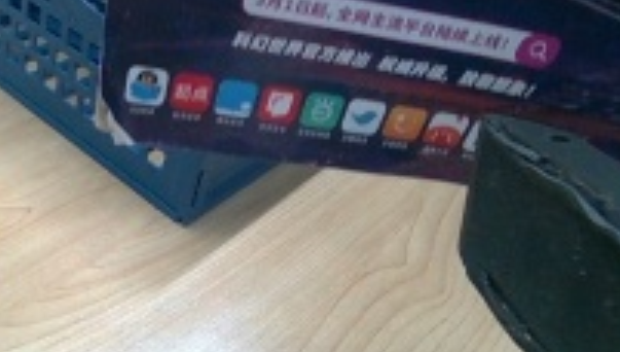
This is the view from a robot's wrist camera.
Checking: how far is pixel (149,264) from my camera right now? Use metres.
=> 0.332 metres
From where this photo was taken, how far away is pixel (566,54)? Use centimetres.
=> 23.3 centimetres
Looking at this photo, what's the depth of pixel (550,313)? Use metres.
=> 0.088 metres
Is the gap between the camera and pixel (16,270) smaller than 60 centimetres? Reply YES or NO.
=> YES
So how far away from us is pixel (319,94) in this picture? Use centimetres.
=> 23.6 centimetres
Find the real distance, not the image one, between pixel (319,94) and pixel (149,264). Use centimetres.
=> 14.7 centimetres
